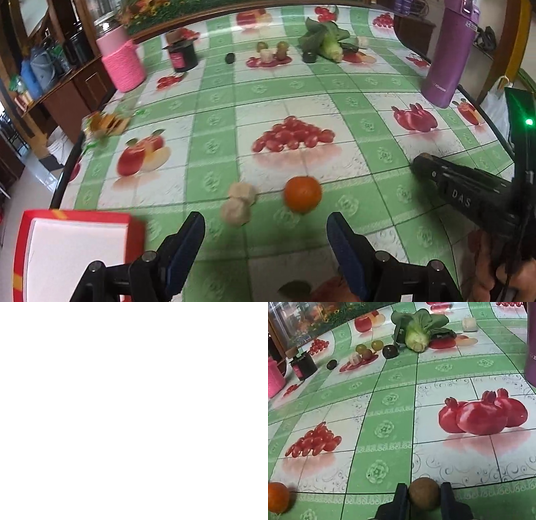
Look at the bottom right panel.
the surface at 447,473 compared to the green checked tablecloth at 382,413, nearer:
surface at 447,473
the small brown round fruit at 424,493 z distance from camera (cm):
10.5
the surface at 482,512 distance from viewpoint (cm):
9.8
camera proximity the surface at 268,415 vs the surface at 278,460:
surface at 278,460
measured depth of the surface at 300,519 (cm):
13.2
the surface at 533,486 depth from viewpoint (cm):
9.8
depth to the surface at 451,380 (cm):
22.1
